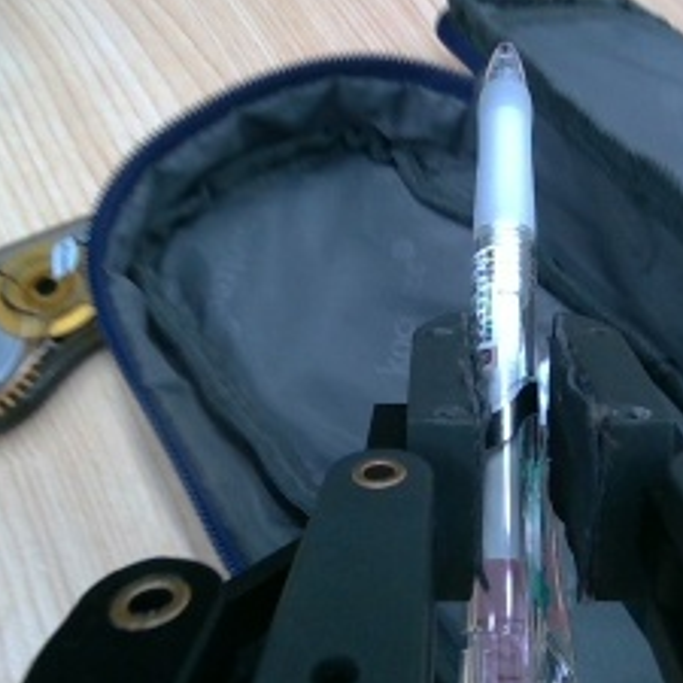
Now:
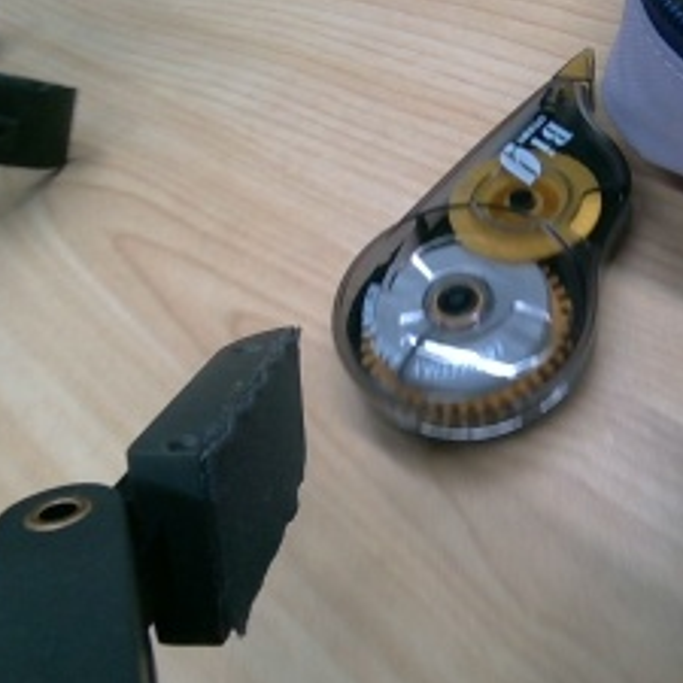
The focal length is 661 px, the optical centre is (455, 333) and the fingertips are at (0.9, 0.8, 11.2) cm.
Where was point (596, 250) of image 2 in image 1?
[65, 348]
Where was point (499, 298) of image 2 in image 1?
out of view
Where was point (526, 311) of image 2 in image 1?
out of view
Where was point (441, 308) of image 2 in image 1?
out of view
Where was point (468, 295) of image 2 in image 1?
out of view
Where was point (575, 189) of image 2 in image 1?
[75, 296]
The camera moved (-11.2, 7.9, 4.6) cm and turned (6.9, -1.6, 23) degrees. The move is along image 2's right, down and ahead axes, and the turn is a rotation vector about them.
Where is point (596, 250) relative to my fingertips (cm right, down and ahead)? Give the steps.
Same point in image 1: (65, 348)
Lens distortion: small
Without the rotation = (65, 348) rotated by (-6.9, 1.6, -23) degrees = (133, 575)
Shift in x = 133 - 596 = -463 px
Pixels from centre = 133 - 455 = -322 px
Depth = (focal length · move right - pixels from centre · move ahead) / shift = (661 · (-11.2) - (-322) · 4.6) / (-463) = (-7403.2 - (-1481.2)) / (-463) = -5922 / (-463) = 12.8 cm
Right of the camera = (x - centre x) · depth / focal length = (596 - 455) · 12.8 / 661 = 2.7 cm
Down from the camera = (y - centre y) · depth / focal length = (250 - 333) · 12.8 / 661 = -1.6 cm
Offset = (right, down, depth) - fingertips = (2.7, -1.6, 12.8) - (0.9, 0.8, 11.2) = (1.8, -2.4, 1.6) cm
Is that point where the fingertips would close? no
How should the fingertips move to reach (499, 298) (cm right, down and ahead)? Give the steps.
Same point in image 1: out of view, so can't triangulate
Depth by eye ≈ 12.2 cm
Right of the camera = (x - centre x) · depth / focal length = (499 - 455) · 12.2 / 661 = 0.8 cm
Down from the camera = (y - centre y) · depth / focal length = (298 - 333) · 12.2 / 661 = -0.6 cm
Offset = (right, down, depth) - fingertips = (0.8, -0.6, 12.2) - (0.9, 0.8, 11.2) = (-0.1, -1.4, 1.0) cm
Is that point where the fingertips would close? maybe
